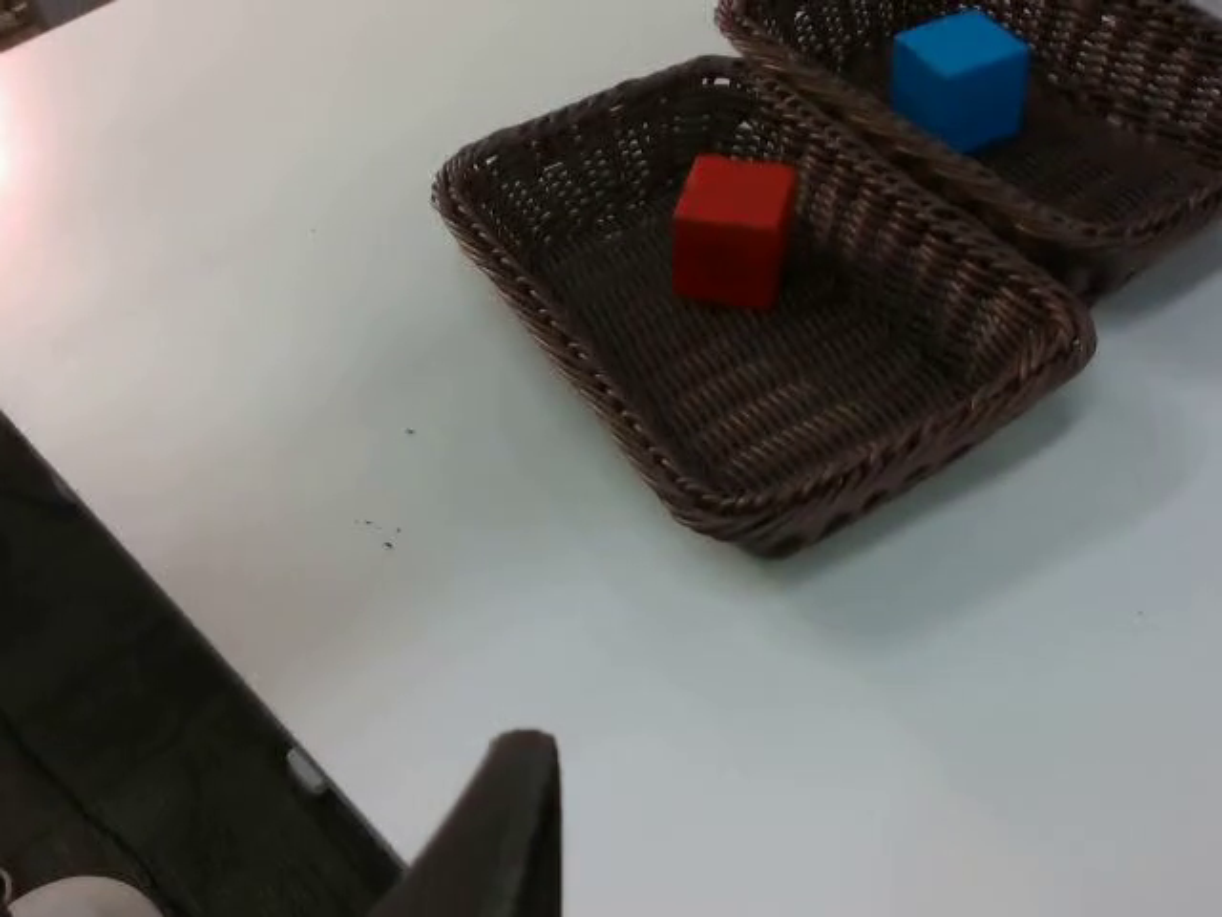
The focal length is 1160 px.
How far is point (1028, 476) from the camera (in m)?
0.503
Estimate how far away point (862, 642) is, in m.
0.456
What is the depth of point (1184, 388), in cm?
52.8
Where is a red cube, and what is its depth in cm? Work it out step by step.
Pixel: (736, 205)
Endpoints: (718, 303), (741, 162)
Size in the image = √((741 - 718)² + (303 - 162)²) = 143 px
Real size ≈ 6.7 cm
Depth = focal length × real size / size in the image = 1160 × 6.7 / 143 = 54.3 cm
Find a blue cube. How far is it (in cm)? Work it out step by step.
Pixel: (961, 67)
Endpoints: (892, 82), (1026, 82)
Size in the image = 1026 - 892 = 134 px
Real size ≈ 6.7 cm
Depth = focal length × real size / size in the image = 1160 × 6.7 / 134 = 58.0 cm
